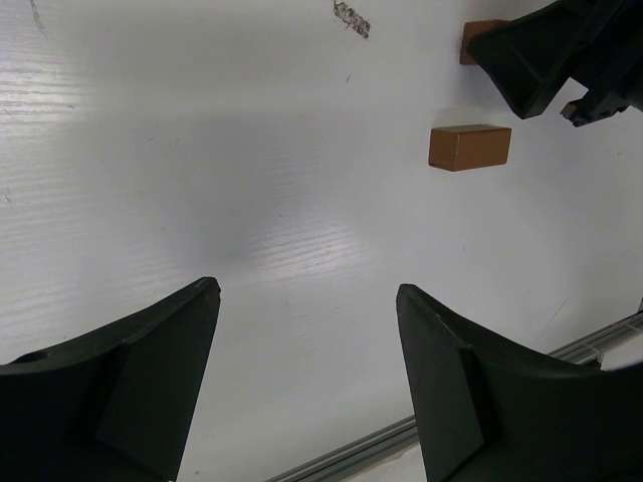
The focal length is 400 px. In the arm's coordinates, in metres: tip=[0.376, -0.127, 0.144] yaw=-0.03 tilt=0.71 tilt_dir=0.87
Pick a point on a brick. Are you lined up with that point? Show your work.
Brick: pixel (470, 149)
Where the gripper would land if lowered vertically: (219, 210)
Offset right in the picture ≈ 0.187 m
Offset up in the picture ≈ 0.035 m
Picture right, in the arm's axes = (cos(yaw), sin(yaw)) = (cos(-0.03), sin(-0.03)) = (1.000, -0.030)
Picture up, in the arm's axes = (-sin(yaw), cos(yaw)) = (0.030, 1.000)
Move = offset right · picture right + offset up · picture up = 0.187 · (1.000, -0.030) + 0.035 · (0.030, 1.000) = (0.188, 0.029) m
Target = tip + move = (0.376, -0.127) + (0.188, 0.029) = (0.564, -0.098) m
Length of the move = √(0.188² + 0.029²) = 0.190 m
Lined up (within 0.02 m)? 0.190 ≥ 0.02, so no
